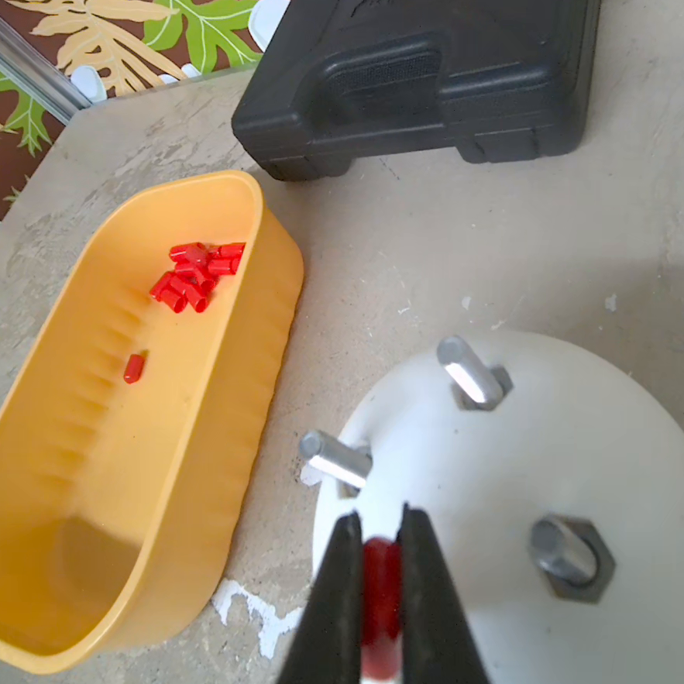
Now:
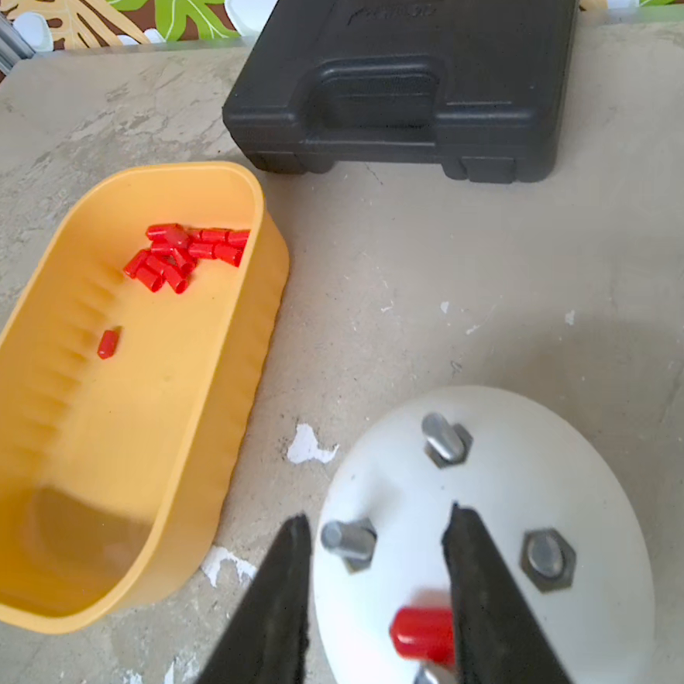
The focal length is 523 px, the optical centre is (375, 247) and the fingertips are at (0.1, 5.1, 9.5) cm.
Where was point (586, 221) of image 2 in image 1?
[625, 190]
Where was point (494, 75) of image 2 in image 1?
[501, 37]
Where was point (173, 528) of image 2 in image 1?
[167, 551]
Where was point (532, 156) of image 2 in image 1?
[555, 123]
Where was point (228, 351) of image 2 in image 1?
[227, 357]
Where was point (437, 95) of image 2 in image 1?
[440, 70]
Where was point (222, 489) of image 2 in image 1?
[232, 516]
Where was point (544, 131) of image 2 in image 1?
[563, 90]
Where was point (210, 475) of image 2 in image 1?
[215, 499]
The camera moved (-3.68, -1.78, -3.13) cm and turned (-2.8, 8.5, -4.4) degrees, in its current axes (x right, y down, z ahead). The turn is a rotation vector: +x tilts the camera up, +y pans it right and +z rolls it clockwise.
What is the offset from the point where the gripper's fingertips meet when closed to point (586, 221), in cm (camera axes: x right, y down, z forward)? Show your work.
In image 1: (625, 190)
Lens distortion: small
Without the rotation = (625, 190) rotated by (2.8, -8.5, 4.4) degrees = (541, 183)
Parallax in x = 541 − 586 = -45 px
Pixels from centre = 541 − 375 = 166 px
Depth = (focal length × move right − pixels from centre × move ahead) / parallax = (523 × (-3.68) − 166 × (-3.13)) / (-45) = (-1924.64 − (-519.58)) / (-45) = -1405.06 / (-45) = 31.2 cm
Right of the camera ≈ 12.5 cm
Down from the camera ≈ -1.4 cm
From the fingertips = (right, down, depth) − fingertips = (12.5, -1.4, 31.2) − (0.1, 5.1, 9.5) = (12.4, -6.5, 21.7) cm
Between the fingers? no
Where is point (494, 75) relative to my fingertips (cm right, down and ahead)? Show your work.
In image 1: (501, 37)
Lens distortion: small
Without the rotation = (501, 37) rotated by (2.8, -8.5, 4.4) degrees = (439, 20)
Parallax in x = 439 − 494 = -55 px
Pixels from centre = 439 − 375 = 64 px
Depth = (focal length × move right − pixels from centre × move ahead) / parallax = (523 × (-3.68) − 64 × (-3.13)) / (-55) = (-1924.64 − (-200.32)) / (-55) = -1724.32 / (-55) = 31.4 cm
Right of the camera ≈ 7.1 cm
Down from the camera ≈ -9.6 cm
From the fingertips = (right, down, depth) − fingertips = (7.1, -9.6, 31.4) − (0.1, 5.1, 9.5) = (7.0, -14.7, 21.9) cm
Between the fingers? no
